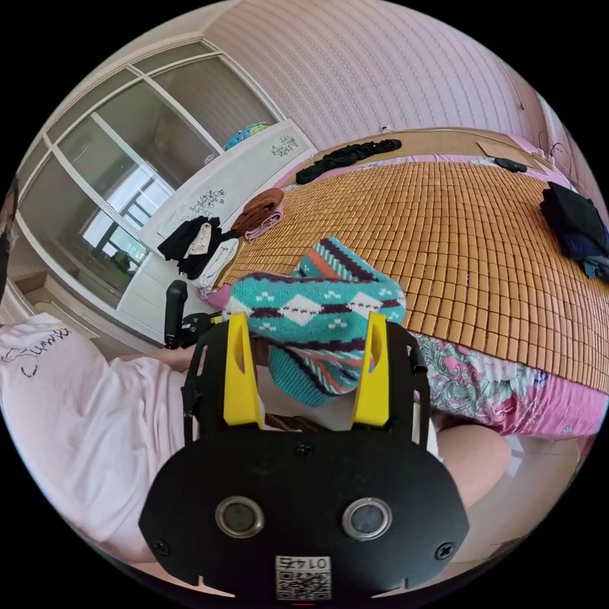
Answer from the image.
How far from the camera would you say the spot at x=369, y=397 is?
Approximately 6.4 cm.
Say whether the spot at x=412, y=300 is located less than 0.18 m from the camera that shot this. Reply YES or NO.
NO
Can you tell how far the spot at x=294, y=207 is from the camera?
It's roughly 84.4 cm from the lens.
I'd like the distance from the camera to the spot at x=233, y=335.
Close to 9.1 cm.
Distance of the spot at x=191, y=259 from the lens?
I'd say 72.0 cm.
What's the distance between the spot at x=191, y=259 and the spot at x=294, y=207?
About 57.8 cm, straight-line.
